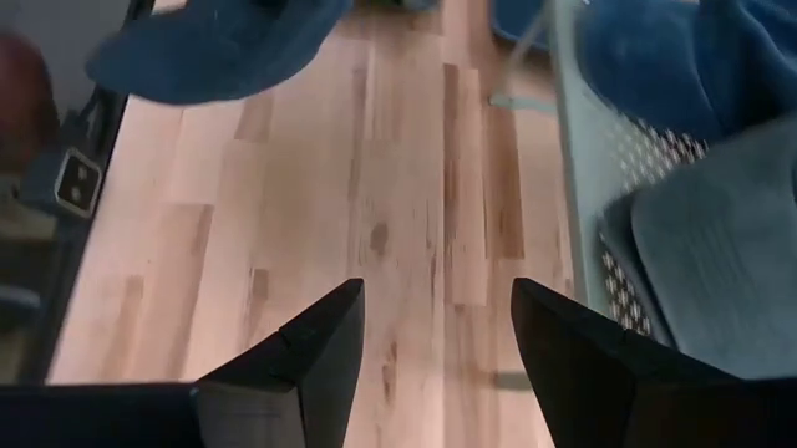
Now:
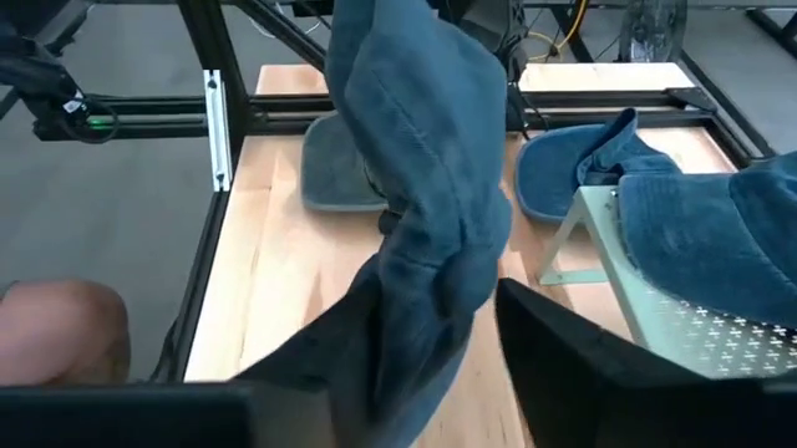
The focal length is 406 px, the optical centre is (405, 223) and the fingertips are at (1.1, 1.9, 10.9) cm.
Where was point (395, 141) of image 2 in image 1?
out of view
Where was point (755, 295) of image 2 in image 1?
[677, 109]
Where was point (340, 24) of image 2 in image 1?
out of view
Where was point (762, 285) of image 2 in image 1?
[686, 101]
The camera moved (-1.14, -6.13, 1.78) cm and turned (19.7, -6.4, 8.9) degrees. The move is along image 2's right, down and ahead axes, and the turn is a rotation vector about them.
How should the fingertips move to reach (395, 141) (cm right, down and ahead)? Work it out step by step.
Same point in image 1: out of view, so can't triangulate
Depth by eye ≈ 8.9 cm
Right of the camera = (x − centre x) × depth ÷ focal length = (395 − 405) × 8.9 ÷ 406 = -0.2 cm
Down from the camera = (y − centre y) × depth ÷ focal length = (141 − 223) × 8.9 ÷ 406 = -1.8 cm
Offset = (right, down, depth) − fingertips = (-0.2, -1.8, 8.9) − (1.1, 1.9, 10.9) = (-1.3, -3.7, -2.0) cm
Would the fingertips close on that exact spot? no
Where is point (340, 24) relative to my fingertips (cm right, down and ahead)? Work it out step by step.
Same point in image 1: out of view, so can't triangulate
Depth by eye ≈ 9.5 cm
Right of the camera = (x − centre x) × depth ÷ focal length = (340 − 405) × 9.5 ÷ 406 = -1.5 cm
Down from the camera = (y − centre y) × depth ÷ focal length = (24 − 223) × 9.5 ÷ 406 = -4.7 cm
Offset = (right, down, depth) − fingertips = (-1.5, -4.7, 9.5) − (1.1, 1.9, 10.9) = (-2.6, -6.6, -1.4) cm
Would the fingertips close on that exact spot? no
